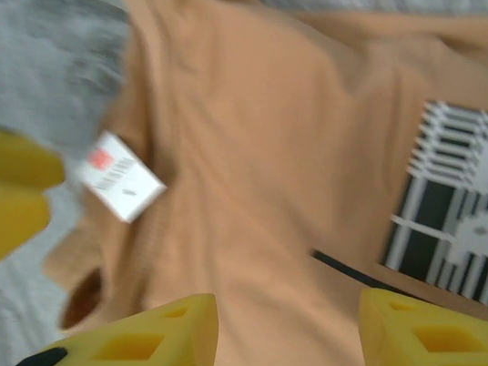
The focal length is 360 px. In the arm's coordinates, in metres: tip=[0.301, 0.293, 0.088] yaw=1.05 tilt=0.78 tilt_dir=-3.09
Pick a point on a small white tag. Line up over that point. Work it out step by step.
Small white tag: at (113, 172)
Where the gripper would land: (342, 287)
Error right in the picture ≈ -0.096 m
Error up in the picture ≈ 0.050 m
Picture right, in the arm's axes = (cos(yaw), sin(yaw)) = (cos(1.05), sin(1.05)) = (0.498, 0.867)
Picture up, in the arm's axes = (-sin(yaw), cos(yaw)) = (-0.867, 0.498)
Move = error right × picture right + error up × picture up = -0.096 × (0.498, 0.867) + 0.050 × (-0.867, 0.498) = (-0.091, -0.058) m
Goal = tip + move = (0.301, 0.293) + (-0.091, -0.058) = (0.210, 0.235) m
Distance to move = √((-0.091)² + (-0.058)²) = 0.108 m
Lined up before the move (within 0.02 m)? 0.108 ≥ 0.02, so no
